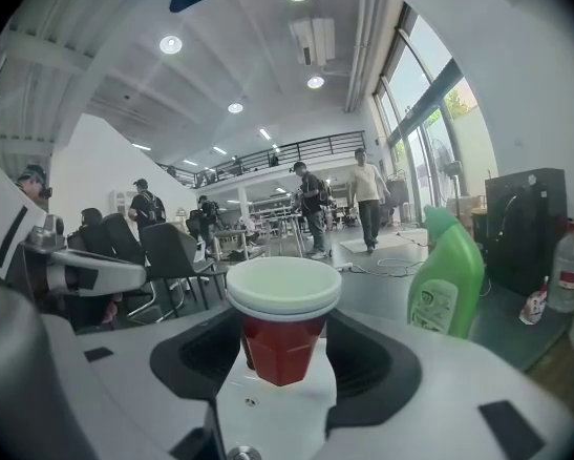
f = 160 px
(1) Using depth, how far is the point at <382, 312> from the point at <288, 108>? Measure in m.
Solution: 6.90 m
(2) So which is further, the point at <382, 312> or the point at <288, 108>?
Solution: the point at <288, 108>
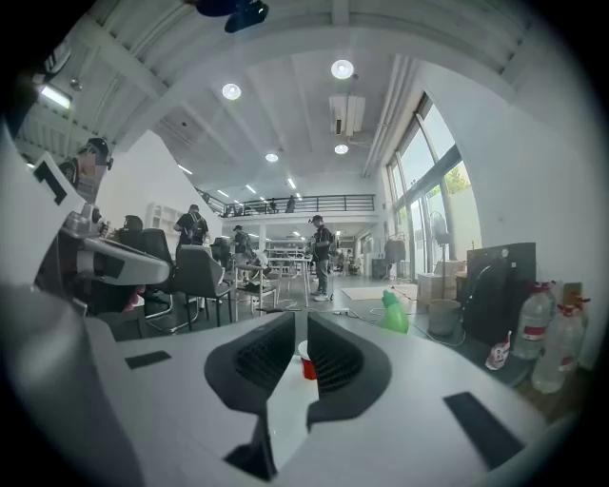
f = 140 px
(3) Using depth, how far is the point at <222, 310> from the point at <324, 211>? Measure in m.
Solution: 5.16 m
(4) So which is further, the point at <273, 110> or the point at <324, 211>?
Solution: the point at <324, 211>
